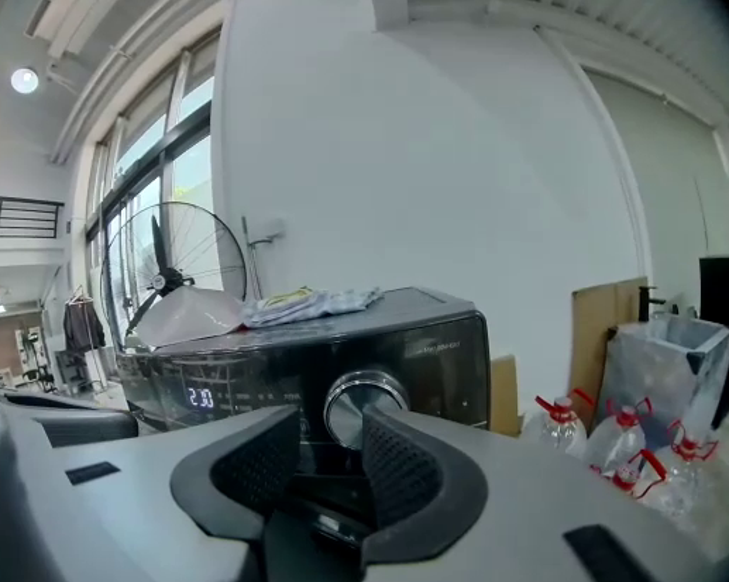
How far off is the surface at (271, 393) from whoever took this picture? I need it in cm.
Looks like 16.7 cm.
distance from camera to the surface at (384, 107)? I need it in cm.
83.8 cm from the camera.
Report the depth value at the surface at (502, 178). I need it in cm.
I'd estimate 81.1 cm.
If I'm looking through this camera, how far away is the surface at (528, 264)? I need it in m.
It's roughly 0.828 m from the lens.
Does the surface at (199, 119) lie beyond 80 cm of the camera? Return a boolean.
True
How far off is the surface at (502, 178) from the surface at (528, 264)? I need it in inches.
approx 15.1 in
